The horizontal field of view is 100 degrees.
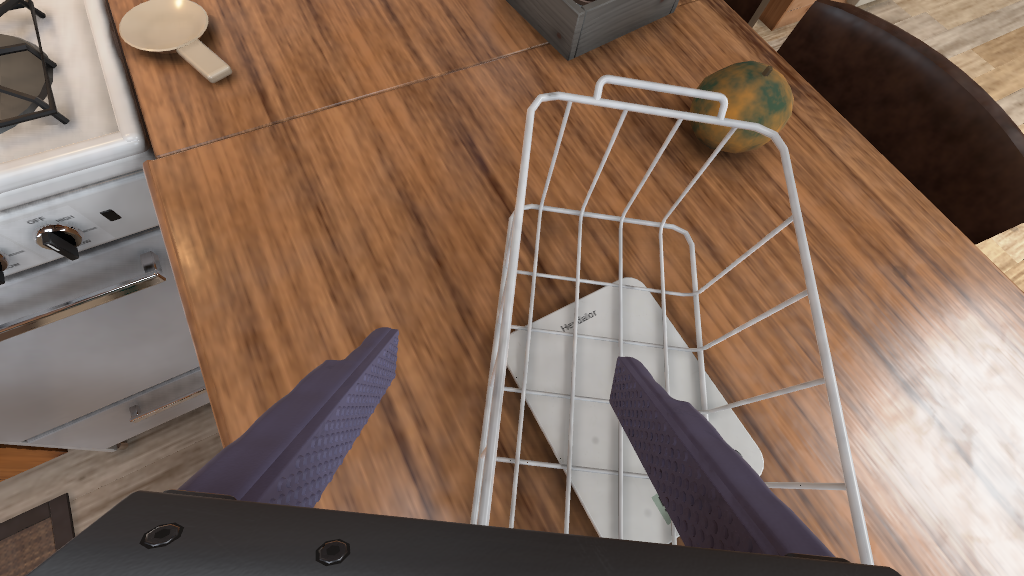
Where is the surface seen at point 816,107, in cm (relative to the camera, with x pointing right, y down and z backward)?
(43.6, -25.8, -61.6)

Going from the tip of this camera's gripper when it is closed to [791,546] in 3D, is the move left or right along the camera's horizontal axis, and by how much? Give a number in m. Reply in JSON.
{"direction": "right", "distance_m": 0.062}

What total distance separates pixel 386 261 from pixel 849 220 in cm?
56.3

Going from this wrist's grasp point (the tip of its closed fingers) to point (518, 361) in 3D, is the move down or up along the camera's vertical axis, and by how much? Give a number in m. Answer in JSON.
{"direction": "down", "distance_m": 0.032}

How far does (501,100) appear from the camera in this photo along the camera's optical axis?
561mm

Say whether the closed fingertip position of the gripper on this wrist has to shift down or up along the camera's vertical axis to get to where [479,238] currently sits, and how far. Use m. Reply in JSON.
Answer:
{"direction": "up", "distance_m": 0.092}

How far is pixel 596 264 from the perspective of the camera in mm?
476

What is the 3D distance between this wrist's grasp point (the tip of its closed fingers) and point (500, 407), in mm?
41

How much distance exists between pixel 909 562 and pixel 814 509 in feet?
0.292

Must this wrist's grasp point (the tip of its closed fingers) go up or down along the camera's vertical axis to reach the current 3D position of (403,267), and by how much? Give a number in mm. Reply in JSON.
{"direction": "up", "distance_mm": 59}

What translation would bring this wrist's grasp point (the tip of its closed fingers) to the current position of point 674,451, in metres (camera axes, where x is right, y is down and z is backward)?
(0.054, 0.014, 0.070)

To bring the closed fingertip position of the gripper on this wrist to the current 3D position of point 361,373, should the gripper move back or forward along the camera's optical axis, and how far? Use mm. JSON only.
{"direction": "back", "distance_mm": 57}

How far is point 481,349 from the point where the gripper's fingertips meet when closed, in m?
0.223

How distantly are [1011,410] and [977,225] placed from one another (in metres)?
0.304

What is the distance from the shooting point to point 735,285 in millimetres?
483

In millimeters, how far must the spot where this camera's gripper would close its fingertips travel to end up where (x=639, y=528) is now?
249

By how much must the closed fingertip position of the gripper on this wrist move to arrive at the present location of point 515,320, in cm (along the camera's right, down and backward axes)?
(0.6, -0.4, -23.6)

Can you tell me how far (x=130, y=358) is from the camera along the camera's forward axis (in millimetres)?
804

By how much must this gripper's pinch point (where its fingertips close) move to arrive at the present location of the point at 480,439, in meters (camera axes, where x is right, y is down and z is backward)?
(-0.026, 0.100, -0.186)

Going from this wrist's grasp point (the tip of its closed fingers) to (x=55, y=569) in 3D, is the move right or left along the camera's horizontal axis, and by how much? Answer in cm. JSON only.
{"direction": "left", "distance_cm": 5.5}
